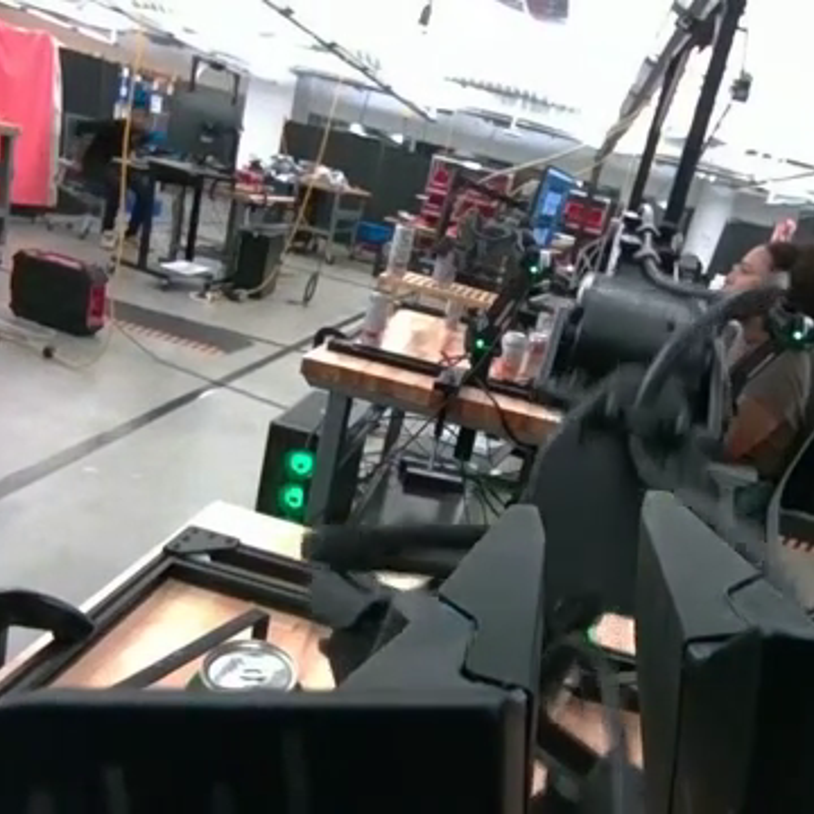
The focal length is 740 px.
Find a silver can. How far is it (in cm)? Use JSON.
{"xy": [245, 665], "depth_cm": 40.0}
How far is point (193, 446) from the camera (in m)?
3.203
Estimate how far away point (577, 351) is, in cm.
32.4
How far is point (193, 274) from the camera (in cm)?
540.5
